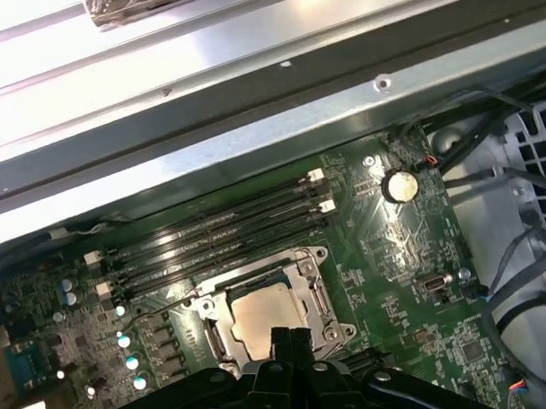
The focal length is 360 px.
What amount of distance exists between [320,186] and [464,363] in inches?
6.24

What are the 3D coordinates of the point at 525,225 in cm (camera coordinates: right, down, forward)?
(18.4, 1.5, 26.0)

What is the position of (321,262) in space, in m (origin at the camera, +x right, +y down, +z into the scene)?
(0.032, 0.038, 0.238)

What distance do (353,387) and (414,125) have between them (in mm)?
186

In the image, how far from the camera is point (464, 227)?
258mm

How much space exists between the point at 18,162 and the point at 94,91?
199mm

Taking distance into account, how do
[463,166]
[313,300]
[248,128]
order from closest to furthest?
[248,128], [313,300], [463,166]

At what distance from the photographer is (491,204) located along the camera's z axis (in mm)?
260

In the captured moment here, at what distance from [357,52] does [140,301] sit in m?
0.206

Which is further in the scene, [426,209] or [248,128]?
[426,209]

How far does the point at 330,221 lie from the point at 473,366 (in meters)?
0.140

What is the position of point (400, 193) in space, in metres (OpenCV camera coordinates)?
(0.084, -0.007, 0.236)

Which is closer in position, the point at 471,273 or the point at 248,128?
the point at 248,128

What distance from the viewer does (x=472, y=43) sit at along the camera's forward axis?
0.092 m

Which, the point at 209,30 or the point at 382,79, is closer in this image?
the point at 382,79

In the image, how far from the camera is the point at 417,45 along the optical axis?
0.296 ft

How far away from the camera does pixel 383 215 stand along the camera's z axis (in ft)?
0.791

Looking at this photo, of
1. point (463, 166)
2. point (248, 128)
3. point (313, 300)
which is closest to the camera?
point (248, 128)

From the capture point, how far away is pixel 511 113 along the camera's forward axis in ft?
0.806

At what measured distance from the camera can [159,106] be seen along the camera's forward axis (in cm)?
8.6

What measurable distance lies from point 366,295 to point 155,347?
14.4cm

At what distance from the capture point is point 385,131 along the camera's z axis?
24.3cm

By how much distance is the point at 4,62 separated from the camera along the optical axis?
0.830 feet
